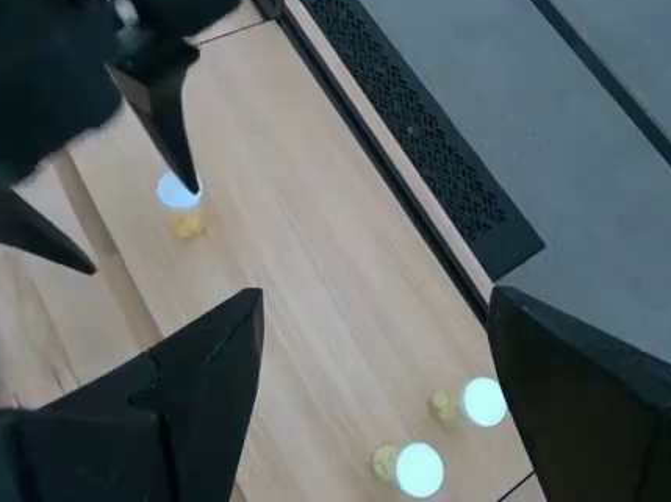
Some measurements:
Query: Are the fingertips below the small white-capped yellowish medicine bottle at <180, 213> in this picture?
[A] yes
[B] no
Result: [A] yes
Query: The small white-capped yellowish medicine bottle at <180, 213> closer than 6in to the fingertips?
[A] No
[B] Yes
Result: [A] No
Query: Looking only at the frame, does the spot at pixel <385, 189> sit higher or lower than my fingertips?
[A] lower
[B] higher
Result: [B] higher
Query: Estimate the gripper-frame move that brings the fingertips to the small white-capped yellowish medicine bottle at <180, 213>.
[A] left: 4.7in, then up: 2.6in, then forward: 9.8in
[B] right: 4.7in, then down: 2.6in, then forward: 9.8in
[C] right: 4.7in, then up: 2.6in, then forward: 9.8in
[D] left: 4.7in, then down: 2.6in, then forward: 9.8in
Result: [D] left: 4.7in, then down: 2.6in, then forward: 9.8in
